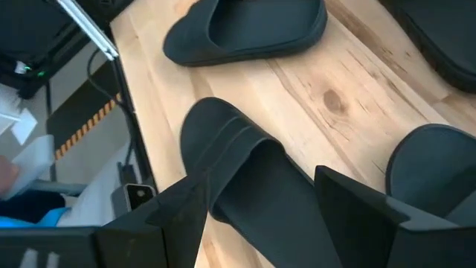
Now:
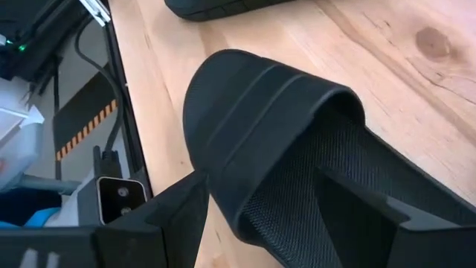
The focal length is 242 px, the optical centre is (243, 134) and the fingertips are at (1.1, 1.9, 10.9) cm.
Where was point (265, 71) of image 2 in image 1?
[230, 121]
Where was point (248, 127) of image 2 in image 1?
[220, 155]
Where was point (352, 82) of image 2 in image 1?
[286, 122]
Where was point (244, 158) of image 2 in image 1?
[216, 173]
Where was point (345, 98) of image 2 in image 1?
[270, 142]
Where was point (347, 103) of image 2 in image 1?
[272, 144]
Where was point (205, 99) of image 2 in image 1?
[194, 134]
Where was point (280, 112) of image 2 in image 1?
[237, 148]
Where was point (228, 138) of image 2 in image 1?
[208, 162]
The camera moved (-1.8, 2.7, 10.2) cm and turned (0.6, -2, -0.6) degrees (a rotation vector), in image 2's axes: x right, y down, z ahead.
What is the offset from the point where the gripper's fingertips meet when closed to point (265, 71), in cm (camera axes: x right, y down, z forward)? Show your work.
In image 1: (230, 121)
Lens distortion: small
Corrected for the turn = (230, 121) rotated by (-0.6, 2, 0.6) degrees = (239, 123)
Shift in y = 123 - 71 = 52 px
Pixels from centre = 123 - 134 = -11 px
Depth = (focal length * move down - pixels from centre * move ahead) / shift = (242 * 2.7 - (-11) * 10.2) / 52 = (653.4 - (-112.2)) / 52 = 765.6 / 52 = 14.7 cm
Right of the camera = (x - centre x) * depth / focal length = (265 - 243) * 14.7 / 242 = 1.3 cm
Down from the camera = (y - centre y) * depth / focal length = (71 - 134) * 14.7 / 242 = -3.8 cm
From the fingertips = (right, down, depth) - fingertips = (1.3, -3.8, 14.7) - (1.1, 1.9, 10.9) = (0.2, -5.7, 3.8) cm
Between the fingers? no
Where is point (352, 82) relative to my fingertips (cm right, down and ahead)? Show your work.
In image 1: (286, 122)
Lens distortion: small
Corrected for the turn = (286, 122) rotated by (-0.6, 2, 0.6) degrees = (295, 125)
Shift in x = 295 - 352 = -57 px
Pixels from centre = 295 - 243 = 52 px
Depth = (focal length * move right - pixels from centre * move ahead) / shift = (242 * (-1.8) - 52 * 10.2) / (-57) = (-435.6 - 530.4) / (-57) = -966 / (-57) = 16.9 cm
Right of the camera = (x - centre x) * depth / focal length = (352 - 243) * 16.9 / 242 = 7.6 cm
Down from the camera = (y - centre y) * depth / focal length = (82 - 134) * 16.9 / 242 = -3.6 cm
From the fingertips = (right, down, depth) - fingertips = (7.6, -3.6, 16.9) - (1.1, 1.9, 10.9) = (6.5, -5.5, 6.0) cm
Between the fingers? no
